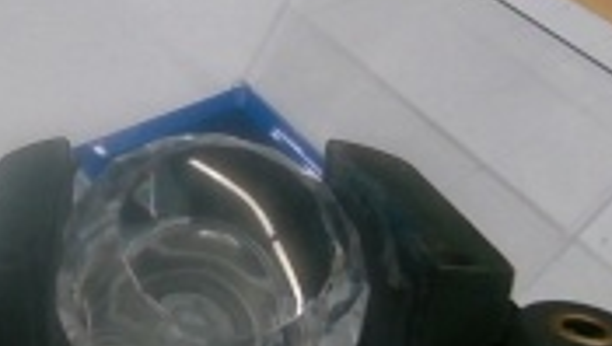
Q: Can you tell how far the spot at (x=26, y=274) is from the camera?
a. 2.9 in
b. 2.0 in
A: a
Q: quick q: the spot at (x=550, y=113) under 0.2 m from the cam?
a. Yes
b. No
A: b
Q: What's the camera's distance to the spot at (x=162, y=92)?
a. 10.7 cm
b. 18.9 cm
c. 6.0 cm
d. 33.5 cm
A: d
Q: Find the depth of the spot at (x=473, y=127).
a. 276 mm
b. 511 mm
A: a
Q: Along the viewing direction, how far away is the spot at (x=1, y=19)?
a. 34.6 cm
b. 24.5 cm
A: a
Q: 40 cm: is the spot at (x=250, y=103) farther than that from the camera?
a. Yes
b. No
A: b
